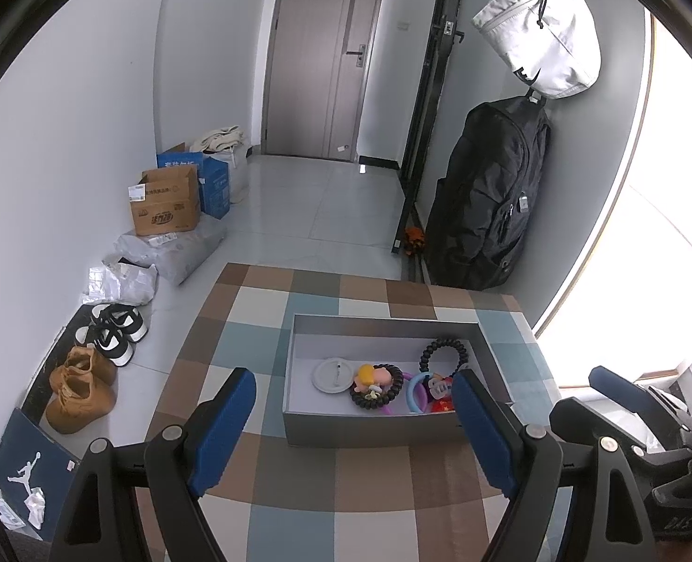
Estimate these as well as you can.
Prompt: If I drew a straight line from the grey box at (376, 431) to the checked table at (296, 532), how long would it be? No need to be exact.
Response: 100 mm

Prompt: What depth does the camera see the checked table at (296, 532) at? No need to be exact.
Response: 144 mm

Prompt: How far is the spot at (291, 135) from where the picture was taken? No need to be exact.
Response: 2226 mm

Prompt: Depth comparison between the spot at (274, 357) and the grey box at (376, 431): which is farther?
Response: The spot at (274, 357)

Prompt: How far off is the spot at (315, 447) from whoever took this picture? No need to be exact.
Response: 204 mm

